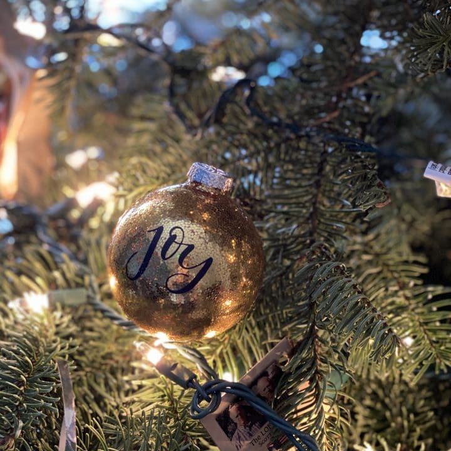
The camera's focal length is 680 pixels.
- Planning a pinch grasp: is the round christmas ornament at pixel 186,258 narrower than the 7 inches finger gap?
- yes
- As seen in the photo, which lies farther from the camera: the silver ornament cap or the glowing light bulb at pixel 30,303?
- the glowing light bulb
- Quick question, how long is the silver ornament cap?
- 0.9 inches
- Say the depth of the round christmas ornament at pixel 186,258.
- 12.9 inches
